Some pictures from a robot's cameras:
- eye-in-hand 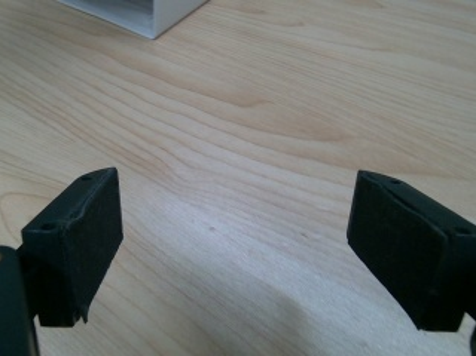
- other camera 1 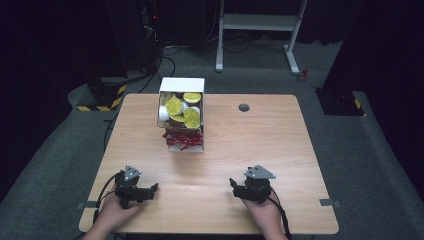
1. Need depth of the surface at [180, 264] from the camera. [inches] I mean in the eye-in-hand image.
5.2 in
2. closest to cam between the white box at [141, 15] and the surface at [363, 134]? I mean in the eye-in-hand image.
The surface at [363, 134]
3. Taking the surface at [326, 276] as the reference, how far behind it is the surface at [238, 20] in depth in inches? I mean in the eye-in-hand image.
4.5 in
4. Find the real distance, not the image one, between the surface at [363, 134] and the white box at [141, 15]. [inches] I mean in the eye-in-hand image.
7.2 in
